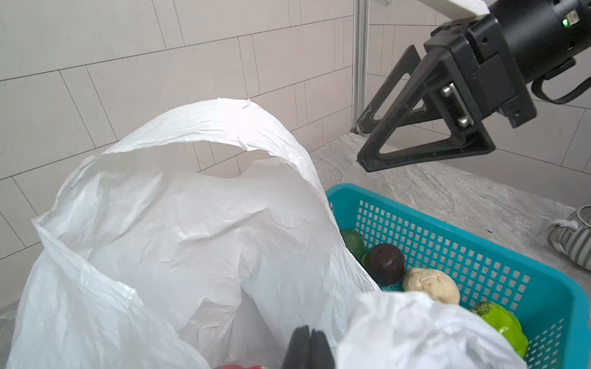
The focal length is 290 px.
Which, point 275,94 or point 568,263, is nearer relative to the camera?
point 568,263

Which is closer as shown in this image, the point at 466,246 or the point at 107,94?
the point at 466,246

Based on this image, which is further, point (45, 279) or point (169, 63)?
point (169, 63)

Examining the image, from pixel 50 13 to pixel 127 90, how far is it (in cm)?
14.0

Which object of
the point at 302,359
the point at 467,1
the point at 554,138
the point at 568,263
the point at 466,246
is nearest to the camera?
the point at 302,359

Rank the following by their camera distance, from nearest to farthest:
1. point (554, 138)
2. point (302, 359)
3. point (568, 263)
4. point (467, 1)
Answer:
point (302, 359)
point (467, 1)
point (568, 263)
point (554, 138)

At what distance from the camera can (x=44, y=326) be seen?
157 millimetres

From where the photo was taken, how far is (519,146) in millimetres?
661

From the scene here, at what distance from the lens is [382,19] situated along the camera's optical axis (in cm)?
79.2

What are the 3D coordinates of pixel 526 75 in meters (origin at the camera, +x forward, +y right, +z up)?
(0.177, 0.149, 0.066)

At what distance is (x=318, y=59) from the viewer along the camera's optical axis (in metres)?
0.802

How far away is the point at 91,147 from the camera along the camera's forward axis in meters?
0.536

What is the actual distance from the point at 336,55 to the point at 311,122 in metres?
0.202

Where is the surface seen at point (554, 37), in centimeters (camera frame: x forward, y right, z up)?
(16.4, 15.6, 8.3)

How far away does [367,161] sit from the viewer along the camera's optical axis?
21.2cm

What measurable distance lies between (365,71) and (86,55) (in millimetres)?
724

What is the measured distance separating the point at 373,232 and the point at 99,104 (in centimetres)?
53.5

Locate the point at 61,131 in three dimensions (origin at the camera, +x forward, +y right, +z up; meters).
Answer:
(0.499, -0.399, 0.086)

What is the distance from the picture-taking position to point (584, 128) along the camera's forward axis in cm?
55.9

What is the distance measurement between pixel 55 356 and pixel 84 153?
0.478 meters

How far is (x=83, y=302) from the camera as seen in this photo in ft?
0.518

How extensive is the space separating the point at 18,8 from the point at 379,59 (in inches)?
31.12

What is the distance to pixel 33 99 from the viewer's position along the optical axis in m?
0.462
